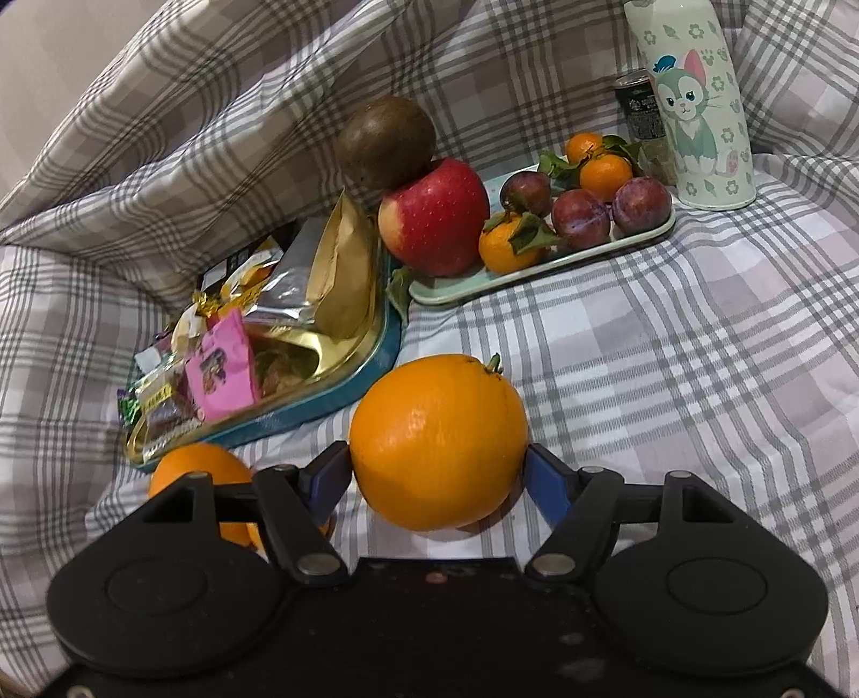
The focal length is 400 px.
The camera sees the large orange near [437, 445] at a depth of 11.6 cm.
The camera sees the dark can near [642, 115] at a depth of 23.7 cm.
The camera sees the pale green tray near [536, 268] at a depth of 23.0 cm.
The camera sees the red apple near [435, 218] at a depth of 23.1 cm.
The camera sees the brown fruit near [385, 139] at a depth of 21.0 cm.
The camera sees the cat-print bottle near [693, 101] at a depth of 17.1 cm.
